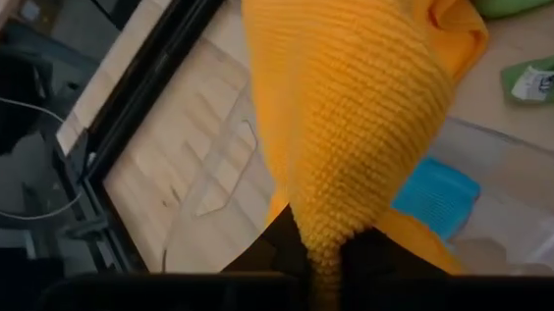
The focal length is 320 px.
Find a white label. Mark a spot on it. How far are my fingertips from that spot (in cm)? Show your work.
Where the fingertips would meet: pixel (319, 215), depth ≈ 11.0 cm
White label: pixel (535, 82), depth ≈ 19.5 cm
Forward = object depth − fingertip depth = 19.5 − 11.0 = 8.5 cm
Right of the fingertips ≈ 14.2 cm
Down from the fingertips ≈ -6.7 cm
Straight-line distance = √(forward² + right² + down²) = √(8.5² + 14.2² + (-6.7)²) = 17.9 cm
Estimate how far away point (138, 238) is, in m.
0.37
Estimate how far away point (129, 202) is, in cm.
39.4
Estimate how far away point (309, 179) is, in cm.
7.4
